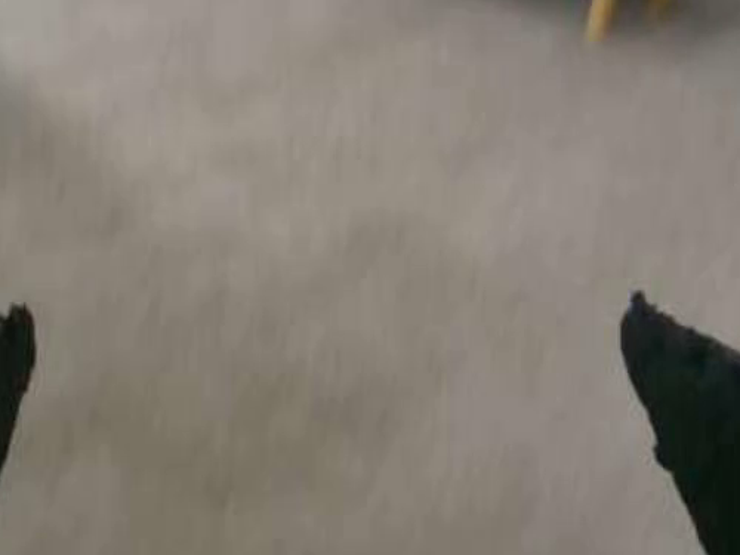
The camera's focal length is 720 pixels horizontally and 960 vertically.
Am I right that point <603, 160> is closer to the camera than point <496, 481>, or not?
nope
Compute the depth of point <55, 283> in camera coordinates.
about 31.7 inches
Say which is nearer to the lens: point <327, 313> or point <117, 424>.
point <117, 424>
How far is point <327, 313> away from point <603, 160>?
about 19.3 inches
